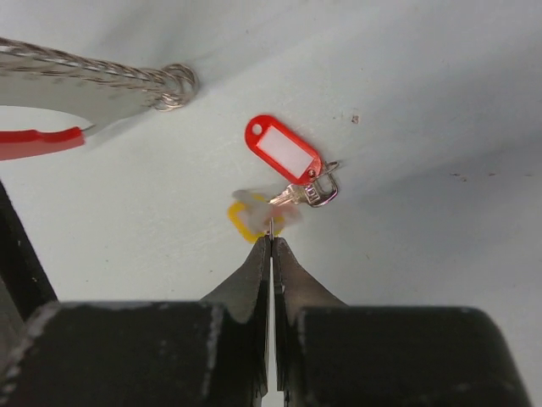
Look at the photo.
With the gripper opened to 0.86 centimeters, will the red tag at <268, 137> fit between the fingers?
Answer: no
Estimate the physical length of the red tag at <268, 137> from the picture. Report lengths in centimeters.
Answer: 4.8
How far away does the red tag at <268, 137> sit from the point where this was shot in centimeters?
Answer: 18.2
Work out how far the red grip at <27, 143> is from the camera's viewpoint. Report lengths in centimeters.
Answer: 16.3
